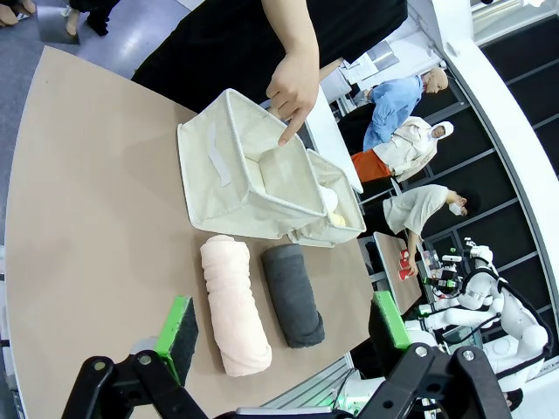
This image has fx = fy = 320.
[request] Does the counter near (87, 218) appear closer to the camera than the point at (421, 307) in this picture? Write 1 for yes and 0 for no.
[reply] 1
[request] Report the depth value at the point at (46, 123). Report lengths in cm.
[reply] 33.4 centimeters
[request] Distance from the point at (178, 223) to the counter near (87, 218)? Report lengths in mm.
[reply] 160 millimeters
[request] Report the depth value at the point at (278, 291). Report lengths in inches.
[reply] 23.3 inches
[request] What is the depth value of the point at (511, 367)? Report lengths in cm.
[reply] 66.4 centimeters
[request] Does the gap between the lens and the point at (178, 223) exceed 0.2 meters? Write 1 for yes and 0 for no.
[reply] 1
